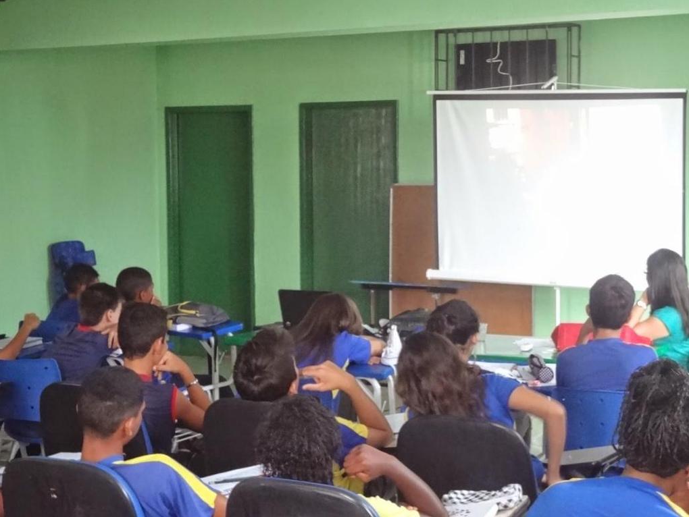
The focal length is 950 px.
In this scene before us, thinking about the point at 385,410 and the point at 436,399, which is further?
the point at 385,410

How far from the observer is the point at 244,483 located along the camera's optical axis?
2100mm

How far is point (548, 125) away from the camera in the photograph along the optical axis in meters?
6.34

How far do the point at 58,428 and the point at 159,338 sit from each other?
481 millimetres

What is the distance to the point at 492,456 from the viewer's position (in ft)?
8.75

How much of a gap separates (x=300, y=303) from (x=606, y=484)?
3459 millimetres

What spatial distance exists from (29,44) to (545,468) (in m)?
4.55

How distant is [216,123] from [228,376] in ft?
7.05

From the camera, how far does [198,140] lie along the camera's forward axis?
8.03m

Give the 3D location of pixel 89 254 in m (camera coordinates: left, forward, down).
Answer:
(1.92, 7.13, -0.03)

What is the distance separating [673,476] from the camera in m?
1.83

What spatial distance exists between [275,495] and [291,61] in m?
5.87

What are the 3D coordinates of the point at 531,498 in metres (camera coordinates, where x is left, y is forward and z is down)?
(-0.53, 2.70, 0.68)

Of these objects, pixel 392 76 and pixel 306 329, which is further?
pixel 392 76

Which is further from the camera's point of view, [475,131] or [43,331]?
[475,131]

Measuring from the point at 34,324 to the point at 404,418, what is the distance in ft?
6.89

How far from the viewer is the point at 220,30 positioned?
19.2ft

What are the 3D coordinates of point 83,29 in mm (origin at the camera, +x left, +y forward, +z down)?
(1706, 6203, -1499)

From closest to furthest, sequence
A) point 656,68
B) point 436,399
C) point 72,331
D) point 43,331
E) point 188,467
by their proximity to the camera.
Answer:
point 436,399 < point 188,467 < point 72,331 < point 43,331 < point 656,68

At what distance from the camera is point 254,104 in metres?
7.70

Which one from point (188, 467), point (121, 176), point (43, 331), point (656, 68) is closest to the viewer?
point (188, 467)

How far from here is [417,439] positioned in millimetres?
2736

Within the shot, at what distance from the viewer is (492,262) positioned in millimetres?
6649
